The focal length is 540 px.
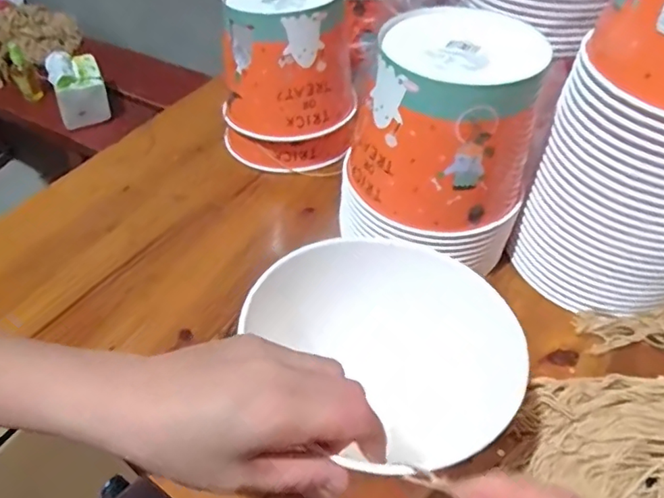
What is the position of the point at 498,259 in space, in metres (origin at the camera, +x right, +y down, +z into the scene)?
(0.165, 0.010, 0.557)

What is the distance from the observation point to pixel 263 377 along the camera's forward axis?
0.822 ft

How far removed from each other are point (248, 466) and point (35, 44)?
129.9cm

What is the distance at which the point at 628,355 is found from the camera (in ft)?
1.610

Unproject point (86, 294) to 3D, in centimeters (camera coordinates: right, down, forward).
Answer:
(-24.1, 4.5, 50.4)

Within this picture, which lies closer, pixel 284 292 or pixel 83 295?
pixel 284 292

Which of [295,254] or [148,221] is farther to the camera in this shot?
[148,221]

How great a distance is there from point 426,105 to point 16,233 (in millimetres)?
456

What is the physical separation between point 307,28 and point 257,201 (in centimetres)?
19.0

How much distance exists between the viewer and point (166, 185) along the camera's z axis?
62.8 centimetres

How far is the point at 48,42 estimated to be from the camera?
1.206 meters

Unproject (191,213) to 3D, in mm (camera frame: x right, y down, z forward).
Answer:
(-160, -40, 592)

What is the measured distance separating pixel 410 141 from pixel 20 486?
590 mm

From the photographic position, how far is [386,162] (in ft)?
1.495

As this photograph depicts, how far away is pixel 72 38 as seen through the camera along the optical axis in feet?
4.254

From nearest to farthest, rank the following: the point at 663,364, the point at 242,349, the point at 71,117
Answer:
the point at 242,349
the point at 663,364
the point at 71,117

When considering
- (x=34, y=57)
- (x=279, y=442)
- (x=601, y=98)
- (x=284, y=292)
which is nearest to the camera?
(x=279, y=442)

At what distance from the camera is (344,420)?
25.0cm

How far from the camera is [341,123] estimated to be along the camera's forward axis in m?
0.609

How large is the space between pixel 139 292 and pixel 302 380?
312mm

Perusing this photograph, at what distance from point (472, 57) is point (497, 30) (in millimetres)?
37

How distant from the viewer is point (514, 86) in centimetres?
40.0

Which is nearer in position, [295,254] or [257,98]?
[295,254]
